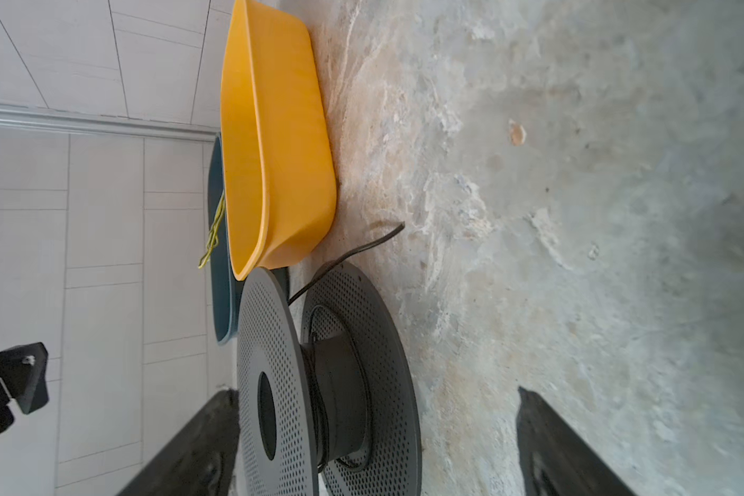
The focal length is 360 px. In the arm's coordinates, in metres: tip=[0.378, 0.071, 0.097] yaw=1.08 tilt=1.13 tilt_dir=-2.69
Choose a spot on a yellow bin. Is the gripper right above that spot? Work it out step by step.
Yellow bin: at (274, 139)
Going straight down, the gripper lands at: (558, 359)
Error right in the image: about -0.181 m
Error up in the image: about 0.115 m
Image right, in the arm's axes = (cos(yaw), sin(yaw)) = (cos(1.08), sin(1.08)) = (0.471, 0.882)
Image up, in the arm's axes = (-sin(yaw), cos(yaw)) = (-0.882, 0.471)
Move = error right * image right + error up * image up = -0.181 * (0.471, 0.882) + 0.115 * (-0.882, 0.471) = (-0.187, -0.105) m
Target = tip + move = (0.378, 0.071) + (-0.187, -0.105) = (0.191, -0.034) m
Distance to move = sqrt((-0.187)^2 + (-0.105)^2) = 0.214 m
Lined up (within 0.02 m)? 0.214 >= 0.02, so no
